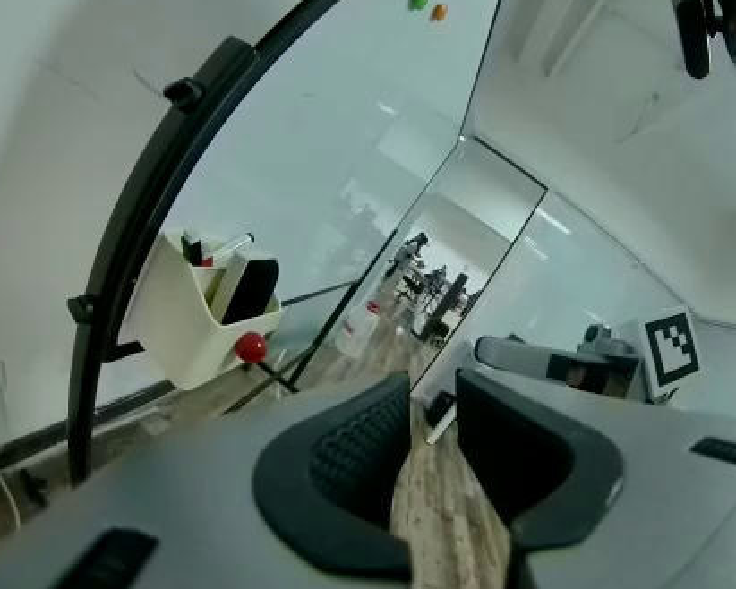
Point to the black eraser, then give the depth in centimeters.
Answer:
[251, 289], 27.1 centimeters

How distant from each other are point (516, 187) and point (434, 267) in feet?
4.287

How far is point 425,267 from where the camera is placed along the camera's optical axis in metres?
3.077

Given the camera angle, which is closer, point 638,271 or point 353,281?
point 353,281

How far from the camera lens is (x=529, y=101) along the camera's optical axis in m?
1.779

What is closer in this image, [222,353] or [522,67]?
[222,353]

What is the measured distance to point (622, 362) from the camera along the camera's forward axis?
150 mm

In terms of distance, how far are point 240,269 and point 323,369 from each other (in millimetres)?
1864

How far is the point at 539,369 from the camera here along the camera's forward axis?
172 millimetres

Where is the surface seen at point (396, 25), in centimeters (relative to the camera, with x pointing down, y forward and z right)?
(-33.9, 24.3, 2.0)

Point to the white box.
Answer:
(172,317)

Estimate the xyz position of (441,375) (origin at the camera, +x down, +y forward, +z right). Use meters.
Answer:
(0.712, 2.286, 0.611)

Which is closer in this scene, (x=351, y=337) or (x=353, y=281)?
(x=353, y=281)

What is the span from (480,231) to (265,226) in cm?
284.4

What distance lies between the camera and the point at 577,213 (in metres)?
1.831

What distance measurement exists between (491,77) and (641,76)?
136.9 centimetres

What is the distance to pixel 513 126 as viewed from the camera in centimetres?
188.4

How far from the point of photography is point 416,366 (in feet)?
10.006

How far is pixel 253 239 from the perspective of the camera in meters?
0.333
